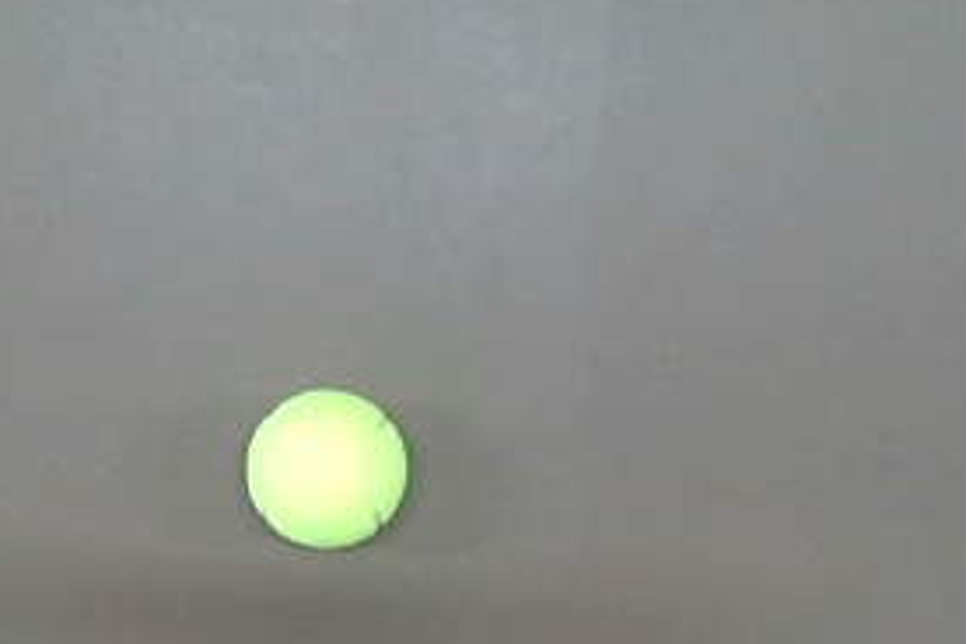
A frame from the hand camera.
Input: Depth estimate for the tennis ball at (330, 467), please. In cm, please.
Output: The camera is 54.3 cm from the tennis ball at (330, 467).
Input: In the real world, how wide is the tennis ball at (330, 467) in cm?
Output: 6.4 cm
